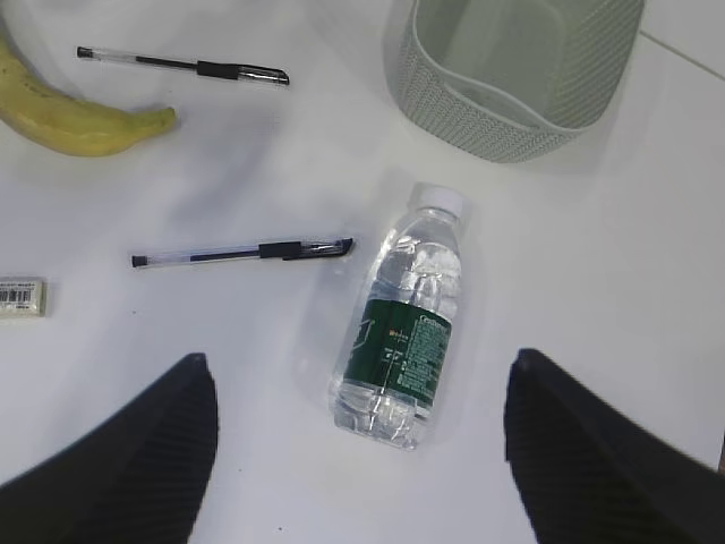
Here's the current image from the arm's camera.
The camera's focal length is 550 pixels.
### Which vertical line of a 3x3 composition grid lies farther from the banana: right or left?
Right.

### Were the basket at (x=506, y=78) exchanged with an item placed at the very middle of the picture, in which direction, right or left, would the basket at (x=506, y=78) be carried?
Left.

